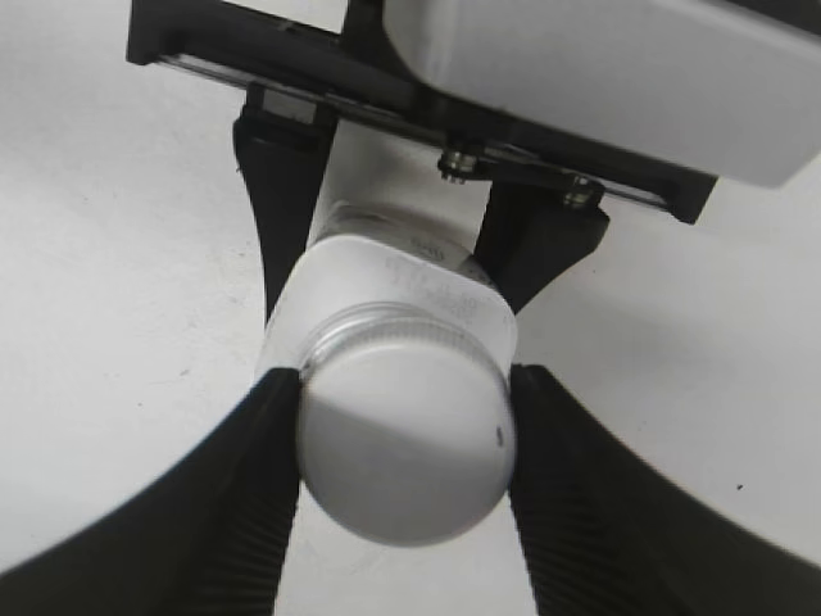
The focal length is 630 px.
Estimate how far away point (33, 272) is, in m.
0.230
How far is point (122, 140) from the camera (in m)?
0.226
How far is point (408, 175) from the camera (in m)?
0.237
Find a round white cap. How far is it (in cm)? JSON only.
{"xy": [406, 442], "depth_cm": 10.6}
